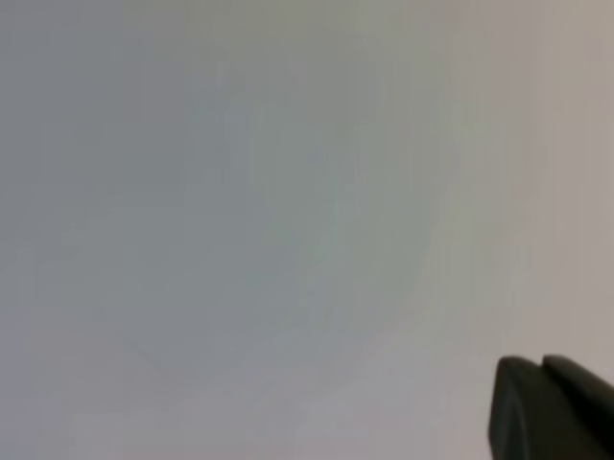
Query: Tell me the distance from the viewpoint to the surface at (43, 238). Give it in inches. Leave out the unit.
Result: 17.1
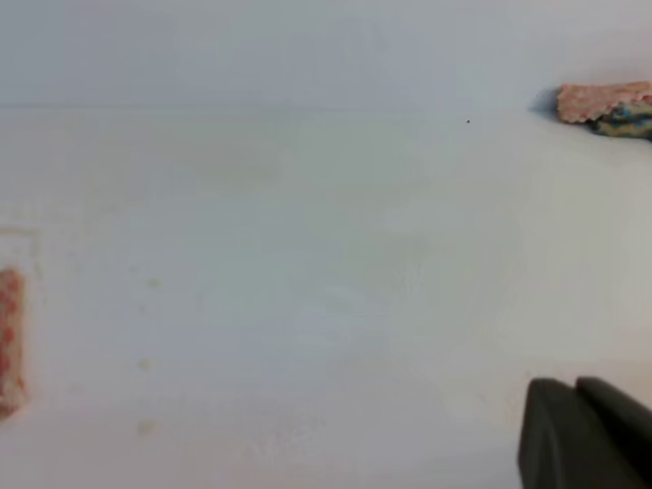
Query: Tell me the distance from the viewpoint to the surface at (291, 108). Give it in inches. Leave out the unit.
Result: 23.5
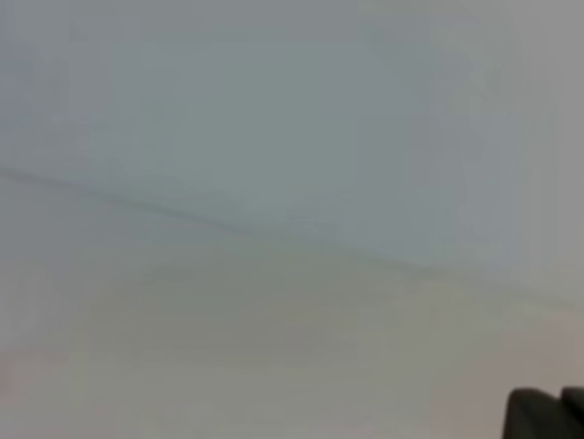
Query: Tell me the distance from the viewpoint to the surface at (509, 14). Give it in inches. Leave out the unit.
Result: 16.8
